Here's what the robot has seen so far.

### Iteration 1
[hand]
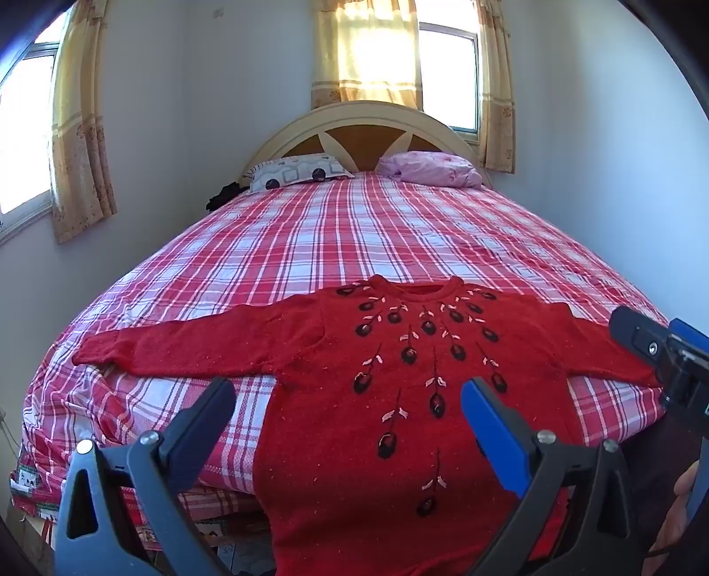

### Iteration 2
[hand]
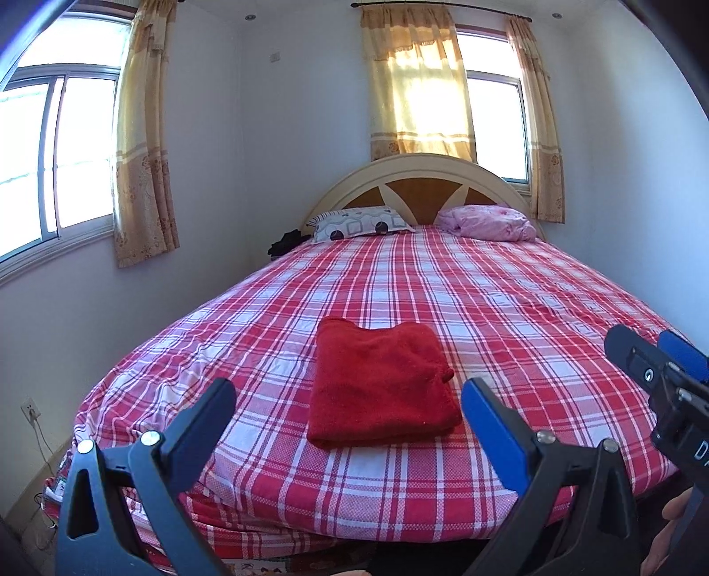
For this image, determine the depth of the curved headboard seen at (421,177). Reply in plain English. In camera coordinates, the curved headboard seen at (421,177) has a depth of 68.9in.
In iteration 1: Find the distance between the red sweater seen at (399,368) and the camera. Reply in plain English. The distance from the camera to the red sweater seen at (399,368) is 11.9in.
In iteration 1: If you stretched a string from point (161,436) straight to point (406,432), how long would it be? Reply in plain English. Point (406,432) lies at a distance from point (161,436) of about 8.9in.
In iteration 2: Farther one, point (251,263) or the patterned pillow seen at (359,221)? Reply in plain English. Comparing point (251,263) with the patterned pillow seen at (359,221), the object at greater depth is point (251,263).
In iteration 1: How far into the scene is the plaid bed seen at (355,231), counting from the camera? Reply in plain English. The distance from the camera to the plaid bed seen at (355,231) is 27.6in.
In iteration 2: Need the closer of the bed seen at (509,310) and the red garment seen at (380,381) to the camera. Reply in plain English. Of the two, the bed seen at (509,310) and the red garment seen at (380,381), the one nearest the camera is the red garment.
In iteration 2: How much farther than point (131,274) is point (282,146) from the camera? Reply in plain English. Point (282,146) sits deeper in the scene than point (131,274), by 33.6in.
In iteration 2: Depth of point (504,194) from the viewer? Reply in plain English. Measured from the camera, point (504,194) is 63.9in away.
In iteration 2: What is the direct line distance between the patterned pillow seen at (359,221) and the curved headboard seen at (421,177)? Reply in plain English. The patterned pillow seen at (359,221) and the curved headboard seen at (421,177) sit about 26.0in from each other.
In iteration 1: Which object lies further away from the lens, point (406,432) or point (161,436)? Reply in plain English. Of the pair point (406,432) and point (161,436), the one farther out is point (406,432).
